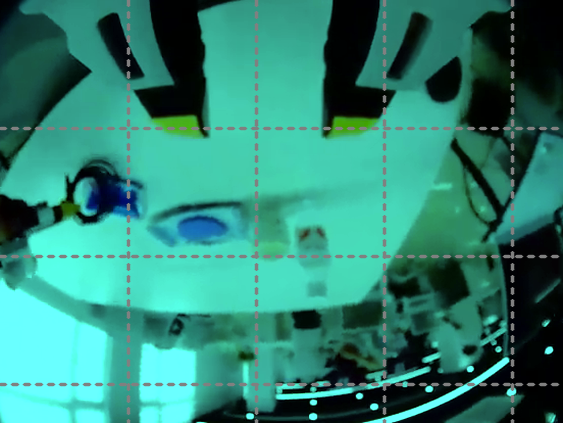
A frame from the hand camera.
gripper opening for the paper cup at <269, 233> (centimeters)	6
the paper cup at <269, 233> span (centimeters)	9
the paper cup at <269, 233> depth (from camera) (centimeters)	36
